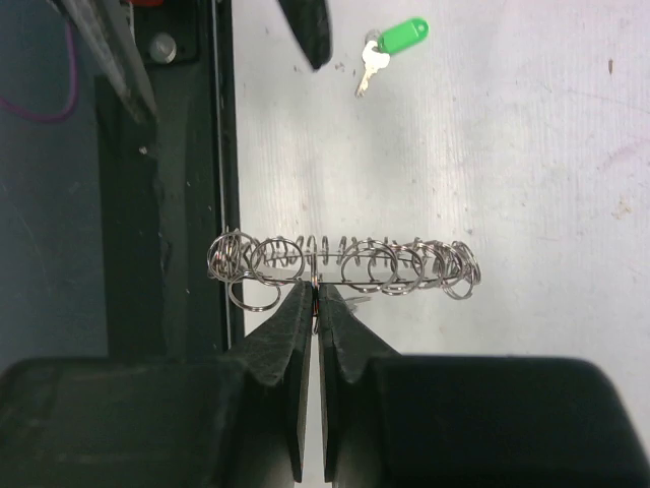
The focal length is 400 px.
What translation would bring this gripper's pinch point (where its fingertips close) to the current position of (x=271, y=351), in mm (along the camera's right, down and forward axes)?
(-8, 4, -66)

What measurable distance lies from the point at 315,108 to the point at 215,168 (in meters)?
0.118

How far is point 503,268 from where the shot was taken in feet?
1.188

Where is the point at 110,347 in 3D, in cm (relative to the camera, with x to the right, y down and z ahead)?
(-23.3, 11.4, 43.4)

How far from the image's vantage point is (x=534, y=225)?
1.172 ft

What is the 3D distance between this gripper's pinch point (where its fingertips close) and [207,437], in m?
0.118

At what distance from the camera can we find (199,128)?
1.354 ft

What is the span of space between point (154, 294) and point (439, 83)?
0.355 meters

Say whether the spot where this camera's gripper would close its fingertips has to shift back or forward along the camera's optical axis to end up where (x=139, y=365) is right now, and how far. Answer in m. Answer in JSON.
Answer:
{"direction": "back", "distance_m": 0.116}

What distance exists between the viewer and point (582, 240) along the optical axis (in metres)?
0.350

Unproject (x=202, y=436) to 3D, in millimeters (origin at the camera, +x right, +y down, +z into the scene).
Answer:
(-9, 15, 31)

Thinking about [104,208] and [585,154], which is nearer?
[585,154]

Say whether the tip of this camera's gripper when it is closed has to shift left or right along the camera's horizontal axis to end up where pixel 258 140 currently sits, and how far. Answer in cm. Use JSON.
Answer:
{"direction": "left", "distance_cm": 6.2}

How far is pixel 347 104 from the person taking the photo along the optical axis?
386mm

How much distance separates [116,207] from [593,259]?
1.550 ft

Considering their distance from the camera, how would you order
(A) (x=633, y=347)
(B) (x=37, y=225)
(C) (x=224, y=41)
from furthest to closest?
(B) (x=37, y=225), (C) (x=224, y=41), (A) (x=633, y=347)

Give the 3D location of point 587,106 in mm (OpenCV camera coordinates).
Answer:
(233, -120, 348)

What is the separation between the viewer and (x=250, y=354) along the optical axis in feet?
0.265

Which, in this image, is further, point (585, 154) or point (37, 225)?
point (37, 225)

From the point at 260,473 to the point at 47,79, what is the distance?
0.538 meters

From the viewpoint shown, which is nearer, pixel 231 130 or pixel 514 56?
pixel 514 56

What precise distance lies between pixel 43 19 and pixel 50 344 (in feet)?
1.199

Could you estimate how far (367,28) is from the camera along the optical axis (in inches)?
15.05

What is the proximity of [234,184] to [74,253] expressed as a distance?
0.202 metres

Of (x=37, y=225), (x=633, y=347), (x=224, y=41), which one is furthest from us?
(x=37, y=225)

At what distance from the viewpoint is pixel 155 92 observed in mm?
418

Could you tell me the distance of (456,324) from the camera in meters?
0.370
